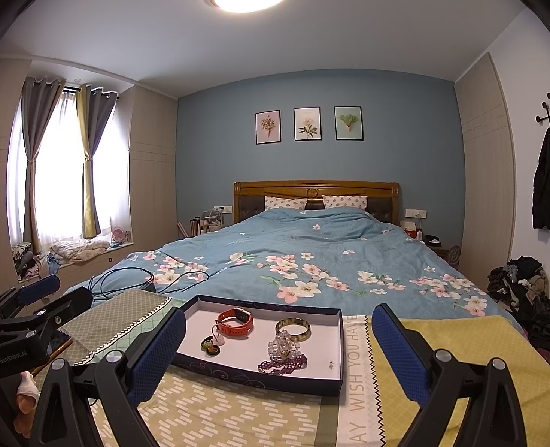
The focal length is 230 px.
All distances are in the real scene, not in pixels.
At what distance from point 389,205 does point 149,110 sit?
2989 millimetres

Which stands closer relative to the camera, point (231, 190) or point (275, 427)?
point (275, 427)

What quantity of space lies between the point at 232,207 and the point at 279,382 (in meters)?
2.59

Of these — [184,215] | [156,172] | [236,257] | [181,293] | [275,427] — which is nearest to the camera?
[275,427]

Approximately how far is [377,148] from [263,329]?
2334 mm

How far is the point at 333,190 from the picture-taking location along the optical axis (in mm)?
2286

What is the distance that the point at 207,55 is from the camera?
1824 mm

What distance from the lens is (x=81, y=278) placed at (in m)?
1.54

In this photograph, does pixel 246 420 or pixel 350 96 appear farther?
pixel 350 96

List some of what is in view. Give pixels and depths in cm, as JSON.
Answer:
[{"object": "cloth", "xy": [358, 379], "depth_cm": 24.4}]

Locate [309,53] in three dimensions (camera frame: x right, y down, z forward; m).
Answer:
(0.349, -1.786, 1.899)

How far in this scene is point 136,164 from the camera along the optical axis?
2254 mm

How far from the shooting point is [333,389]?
0.22 m

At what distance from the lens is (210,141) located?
273.6cm

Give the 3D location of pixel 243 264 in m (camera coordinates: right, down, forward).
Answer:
(-0.122, 0.157, 0.868)

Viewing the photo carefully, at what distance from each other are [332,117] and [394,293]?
2.14m

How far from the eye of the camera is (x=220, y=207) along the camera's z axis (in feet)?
9.14

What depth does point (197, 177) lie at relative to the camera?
9.348 ft
